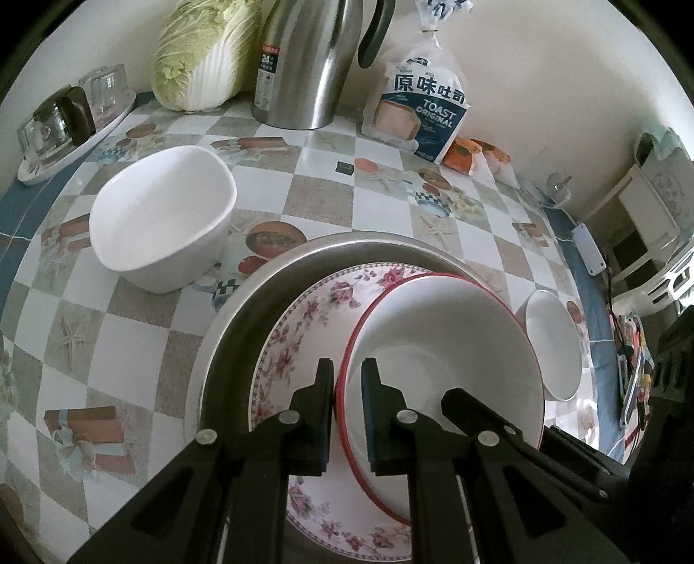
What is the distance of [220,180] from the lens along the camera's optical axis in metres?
0.16

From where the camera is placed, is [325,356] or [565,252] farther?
[565,252]

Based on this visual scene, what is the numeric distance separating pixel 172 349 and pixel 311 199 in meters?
0.19

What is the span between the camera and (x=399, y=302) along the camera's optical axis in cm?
12.8

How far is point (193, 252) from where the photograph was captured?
14.4 cm

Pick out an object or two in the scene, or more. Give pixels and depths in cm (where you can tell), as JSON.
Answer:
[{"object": "steel thermos", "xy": [312, 61]}, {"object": "floral plate", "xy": [299, 330], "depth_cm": 14.1}, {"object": "large white bowl", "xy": [161, 217], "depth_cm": 19.6}, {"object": "toast bag", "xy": [421, 109], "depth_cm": 27.8}, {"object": "red-rimmed white bowl", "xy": [438, 347], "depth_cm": 15.6}, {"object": "large metal pan", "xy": [243, 313], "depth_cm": 12.4}]

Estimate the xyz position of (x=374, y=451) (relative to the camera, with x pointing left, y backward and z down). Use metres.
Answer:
(-0.008, -0.068, 0.044)

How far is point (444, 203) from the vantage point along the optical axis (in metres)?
0.31

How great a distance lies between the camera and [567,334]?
219 millimetres

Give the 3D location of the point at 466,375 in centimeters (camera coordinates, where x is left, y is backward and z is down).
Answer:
(-7.6, -15.1, 4.9)

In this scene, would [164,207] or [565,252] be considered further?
[565,252]

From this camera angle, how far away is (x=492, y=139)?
1.325 feet

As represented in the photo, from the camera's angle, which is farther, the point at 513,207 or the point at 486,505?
the point at 513,207

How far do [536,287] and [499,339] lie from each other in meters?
0.25

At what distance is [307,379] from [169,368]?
103 mm

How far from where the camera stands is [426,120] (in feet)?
0.96

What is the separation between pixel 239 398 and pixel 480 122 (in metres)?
0.56

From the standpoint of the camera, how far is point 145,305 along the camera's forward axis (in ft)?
0.54
